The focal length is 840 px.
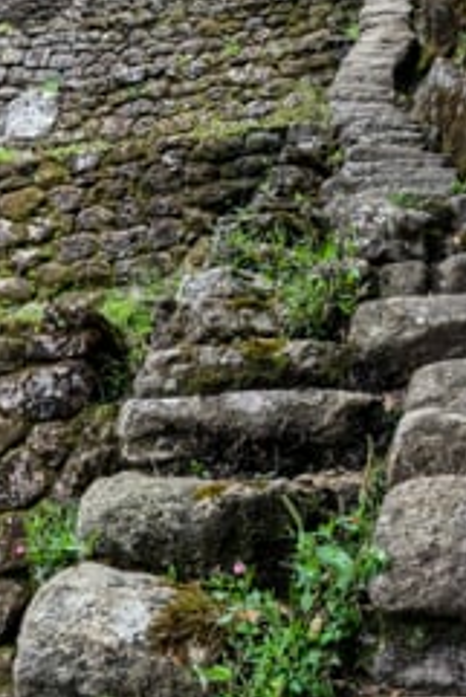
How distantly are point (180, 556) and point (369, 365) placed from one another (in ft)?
2.77

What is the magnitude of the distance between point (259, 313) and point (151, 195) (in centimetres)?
210

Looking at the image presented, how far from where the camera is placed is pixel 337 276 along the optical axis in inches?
112

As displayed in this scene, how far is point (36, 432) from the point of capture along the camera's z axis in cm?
300

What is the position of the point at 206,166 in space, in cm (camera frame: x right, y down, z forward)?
(-11, -92, 461)

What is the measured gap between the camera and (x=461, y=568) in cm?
152

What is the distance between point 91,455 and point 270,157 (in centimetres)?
221

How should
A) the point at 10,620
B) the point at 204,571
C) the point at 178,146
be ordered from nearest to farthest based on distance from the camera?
the point at 204,571, the point at 10,620, the point at 178,146

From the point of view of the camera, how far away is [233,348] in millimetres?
2465

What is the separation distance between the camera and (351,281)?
282 cm

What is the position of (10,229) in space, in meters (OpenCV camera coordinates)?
(-1.17, -0.61, 4.86)

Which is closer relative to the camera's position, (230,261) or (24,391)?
(24,391)

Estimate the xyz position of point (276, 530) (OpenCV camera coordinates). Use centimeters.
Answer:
(10, 41, 187)

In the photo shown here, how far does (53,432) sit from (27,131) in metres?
3.31

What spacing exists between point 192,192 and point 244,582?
310cm

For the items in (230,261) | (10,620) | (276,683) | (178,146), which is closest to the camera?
(276,683)

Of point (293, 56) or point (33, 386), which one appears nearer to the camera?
point (33, 386)

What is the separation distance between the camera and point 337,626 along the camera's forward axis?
1569 mm

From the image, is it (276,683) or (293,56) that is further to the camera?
(293,56)

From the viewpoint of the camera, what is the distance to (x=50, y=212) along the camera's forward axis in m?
4.83

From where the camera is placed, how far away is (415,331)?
7.85 ft

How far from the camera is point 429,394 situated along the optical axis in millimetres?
2136

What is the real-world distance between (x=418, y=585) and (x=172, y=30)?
5.37 m
